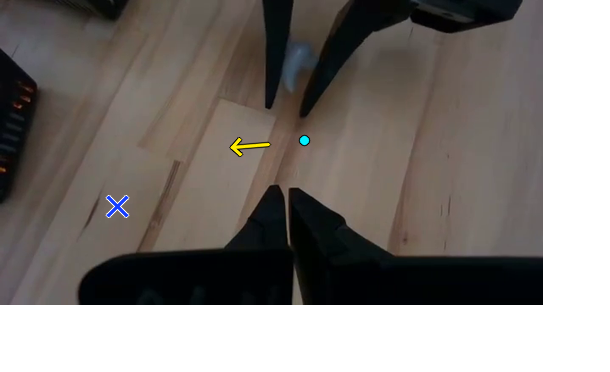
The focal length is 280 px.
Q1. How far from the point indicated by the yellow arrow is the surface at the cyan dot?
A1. 0.05 m

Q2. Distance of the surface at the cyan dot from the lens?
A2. 0.18 m

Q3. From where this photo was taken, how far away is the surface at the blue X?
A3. 0.17 m

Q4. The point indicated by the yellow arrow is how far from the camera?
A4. 0.18 m

